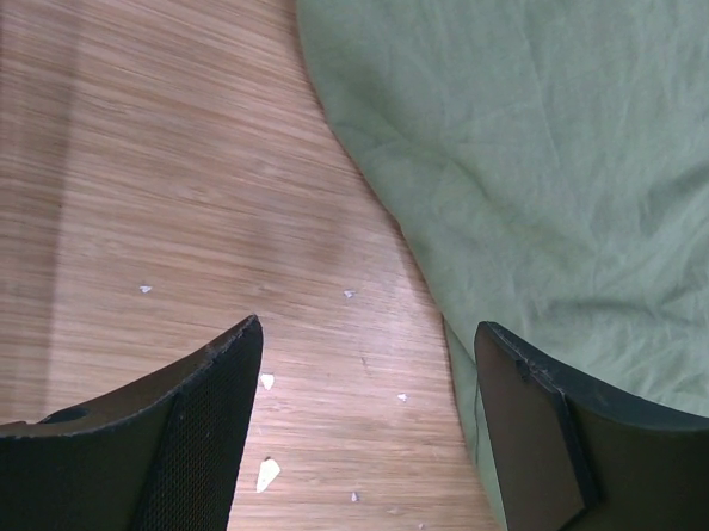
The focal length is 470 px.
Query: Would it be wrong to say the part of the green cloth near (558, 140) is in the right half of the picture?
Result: no
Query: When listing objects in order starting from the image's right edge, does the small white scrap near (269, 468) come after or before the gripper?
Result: after
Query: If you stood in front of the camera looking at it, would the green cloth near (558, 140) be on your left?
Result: yes
